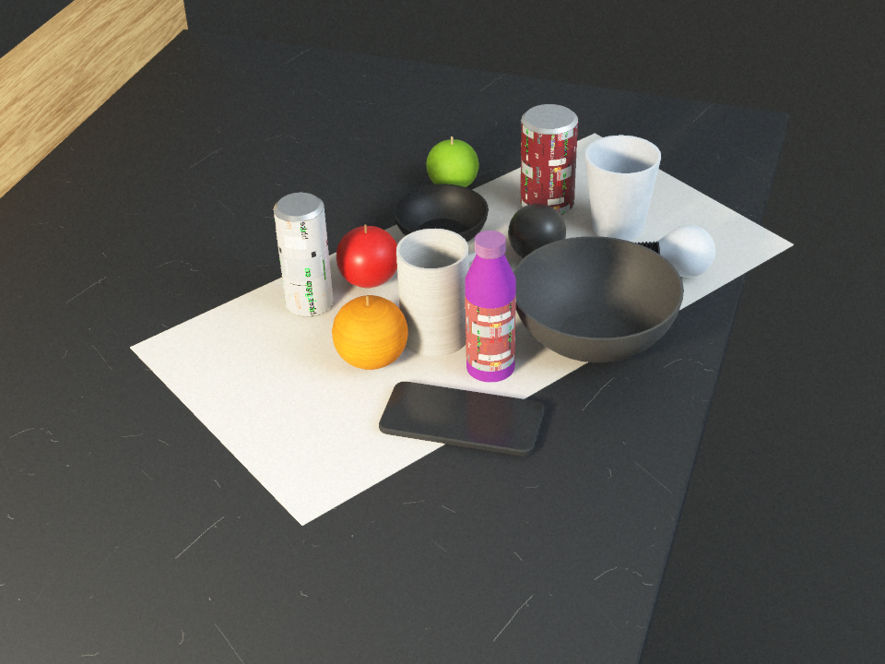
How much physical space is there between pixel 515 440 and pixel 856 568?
1.018m

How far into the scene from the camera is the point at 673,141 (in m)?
1.711

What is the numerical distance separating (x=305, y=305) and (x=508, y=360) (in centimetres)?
24.0

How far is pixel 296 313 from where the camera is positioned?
1.435 metres

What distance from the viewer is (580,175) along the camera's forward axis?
165.1cm

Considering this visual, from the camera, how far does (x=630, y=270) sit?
1.429 m

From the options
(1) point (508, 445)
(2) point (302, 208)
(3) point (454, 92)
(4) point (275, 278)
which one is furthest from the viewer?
(3) point (454, 92)

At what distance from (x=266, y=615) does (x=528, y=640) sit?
22.5 centimetres

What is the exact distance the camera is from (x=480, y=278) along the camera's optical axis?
1274 mm

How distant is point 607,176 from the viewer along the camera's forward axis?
58.00 inches

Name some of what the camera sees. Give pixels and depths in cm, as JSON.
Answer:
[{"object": "can", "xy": [303, 254], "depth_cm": 138.2}, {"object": "ball", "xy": [535, 228], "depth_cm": 146.4}]

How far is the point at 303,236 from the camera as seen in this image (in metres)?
1.368

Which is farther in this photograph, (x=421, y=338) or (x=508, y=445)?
(x=421, y=338)

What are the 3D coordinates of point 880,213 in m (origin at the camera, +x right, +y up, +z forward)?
(0.947, 0.256, 2.823)

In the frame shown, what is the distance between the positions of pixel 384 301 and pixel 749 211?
1.650 feet

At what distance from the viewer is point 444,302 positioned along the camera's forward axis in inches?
52.76

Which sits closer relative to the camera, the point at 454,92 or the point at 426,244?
the point at 426,244

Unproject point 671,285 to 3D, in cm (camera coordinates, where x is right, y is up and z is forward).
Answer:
(24.3, 4.9, 138.4)
